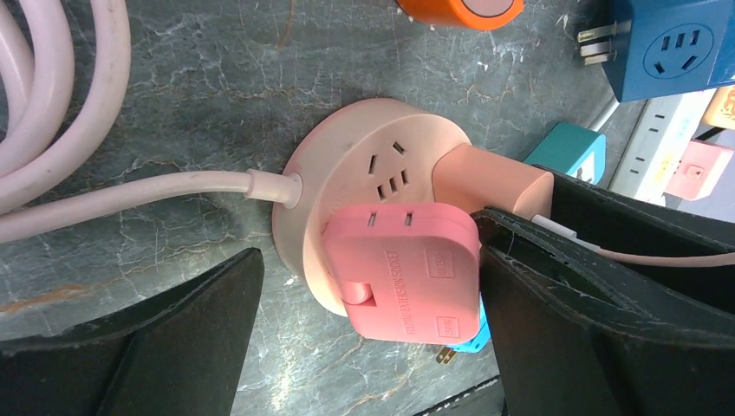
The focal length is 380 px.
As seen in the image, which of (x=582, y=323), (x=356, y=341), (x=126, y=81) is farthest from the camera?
(x=356, y=341)

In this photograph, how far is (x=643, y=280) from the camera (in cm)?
11.5

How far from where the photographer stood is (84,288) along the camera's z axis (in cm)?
12.8

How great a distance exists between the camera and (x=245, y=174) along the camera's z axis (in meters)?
0.127

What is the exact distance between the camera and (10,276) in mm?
114

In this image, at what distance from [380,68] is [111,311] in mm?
143

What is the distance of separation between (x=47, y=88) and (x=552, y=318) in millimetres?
135

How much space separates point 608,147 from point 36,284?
15.96 inches

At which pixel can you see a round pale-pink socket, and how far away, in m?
(347, 147), 0.137 m

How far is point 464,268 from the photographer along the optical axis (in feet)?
0.403

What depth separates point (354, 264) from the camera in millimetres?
134

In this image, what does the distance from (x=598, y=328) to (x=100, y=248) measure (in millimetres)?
147

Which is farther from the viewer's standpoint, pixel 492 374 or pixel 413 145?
pixel 492 374

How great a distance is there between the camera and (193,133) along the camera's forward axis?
128mm

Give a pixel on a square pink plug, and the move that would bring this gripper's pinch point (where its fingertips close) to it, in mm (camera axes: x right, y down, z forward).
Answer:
[407,268], offset (14, 2, -21)

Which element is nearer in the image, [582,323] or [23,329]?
[582,323]

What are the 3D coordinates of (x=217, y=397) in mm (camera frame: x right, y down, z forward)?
(-44, 53, 104)

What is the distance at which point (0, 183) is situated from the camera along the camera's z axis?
0.093 meters

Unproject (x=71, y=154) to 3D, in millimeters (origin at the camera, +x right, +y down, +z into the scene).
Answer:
(-78, -14, 96)
